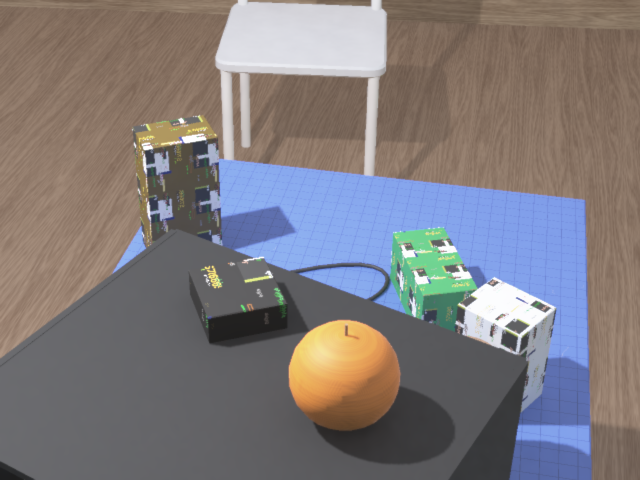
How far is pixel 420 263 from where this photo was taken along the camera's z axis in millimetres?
1271

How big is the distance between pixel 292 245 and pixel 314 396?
2.134 feet

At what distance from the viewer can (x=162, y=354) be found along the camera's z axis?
2.924 ft

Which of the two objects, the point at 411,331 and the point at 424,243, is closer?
the point at 411,331

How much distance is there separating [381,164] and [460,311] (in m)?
2.134

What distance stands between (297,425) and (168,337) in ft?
0.499

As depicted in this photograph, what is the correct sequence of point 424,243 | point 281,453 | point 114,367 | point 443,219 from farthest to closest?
point 443,219
point 424,243
point 114,367
point 281,453

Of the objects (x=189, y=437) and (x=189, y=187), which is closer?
(x=189, y=437)

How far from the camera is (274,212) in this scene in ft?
4.884

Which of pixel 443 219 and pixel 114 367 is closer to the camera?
pixel 114 367

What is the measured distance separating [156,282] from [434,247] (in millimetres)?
434

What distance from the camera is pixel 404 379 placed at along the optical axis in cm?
87.1

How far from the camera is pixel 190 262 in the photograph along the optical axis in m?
1.001

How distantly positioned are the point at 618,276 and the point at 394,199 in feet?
4.693

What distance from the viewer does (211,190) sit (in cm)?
134.6

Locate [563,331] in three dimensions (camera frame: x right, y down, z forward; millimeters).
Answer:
(290, 109, 1282)

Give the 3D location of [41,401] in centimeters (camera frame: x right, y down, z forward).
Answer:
(-21.8, 12.6, 84.2)

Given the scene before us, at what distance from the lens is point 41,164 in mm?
3203

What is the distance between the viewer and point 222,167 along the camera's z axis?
5.211 feet

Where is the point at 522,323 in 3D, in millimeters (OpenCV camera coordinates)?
(207, 85, 1098)

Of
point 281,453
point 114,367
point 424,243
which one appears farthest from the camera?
point 424,243

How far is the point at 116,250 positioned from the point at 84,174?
1.375 ft

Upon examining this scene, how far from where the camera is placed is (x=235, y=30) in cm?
290.3
